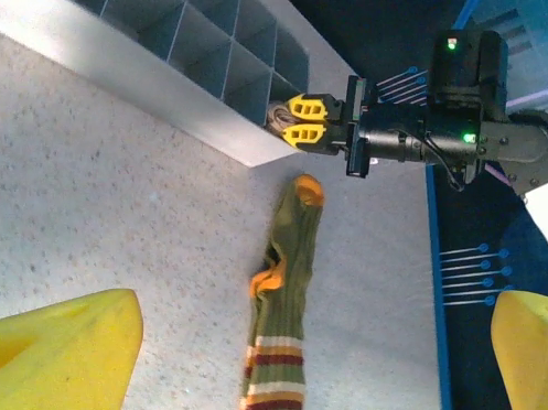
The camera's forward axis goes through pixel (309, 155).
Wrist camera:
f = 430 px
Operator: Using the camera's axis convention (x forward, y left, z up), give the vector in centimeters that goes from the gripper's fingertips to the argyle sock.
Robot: [34.9, 3.8, -19.4]
